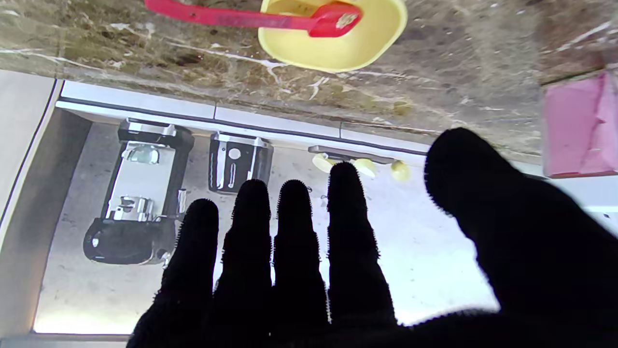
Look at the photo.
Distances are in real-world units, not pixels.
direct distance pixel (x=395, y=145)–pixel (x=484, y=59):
0.290 m
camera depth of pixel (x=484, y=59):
0.254 m
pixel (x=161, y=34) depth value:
0.258 m
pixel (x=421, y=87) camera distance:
0.321 m
